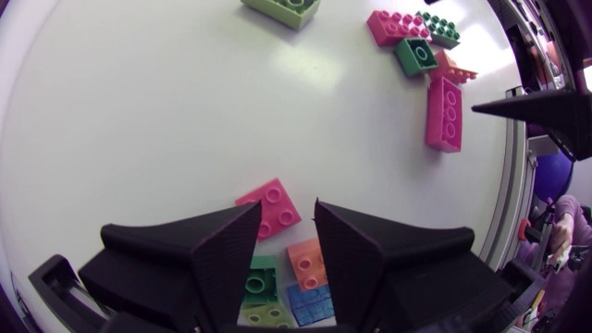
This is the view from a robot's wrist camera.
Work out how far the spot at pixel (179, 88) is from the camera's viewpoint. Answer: 0.146 m
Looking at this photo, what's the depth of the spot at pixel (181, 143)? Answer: 0.142 m
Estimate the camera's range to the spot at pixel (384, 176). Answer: 0.153 m
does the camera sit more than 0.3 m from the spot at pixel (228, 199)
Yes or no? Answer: no
